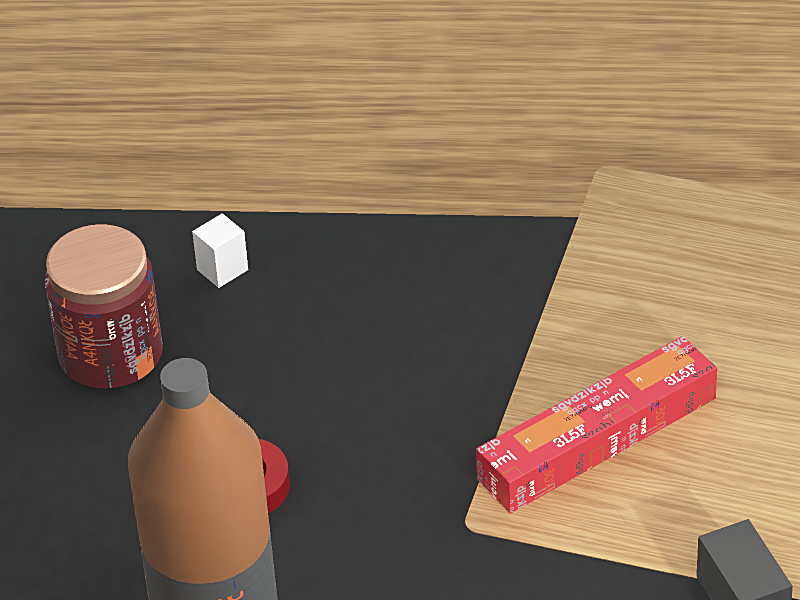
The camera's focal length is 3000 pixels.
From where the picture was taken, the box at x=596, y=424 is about 224 centimetres away.
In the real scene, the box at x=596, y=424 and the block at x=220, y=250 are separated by 35 centimetres, point to point.
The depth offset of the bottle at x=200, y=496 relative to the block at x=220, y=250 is -45 centimetres.
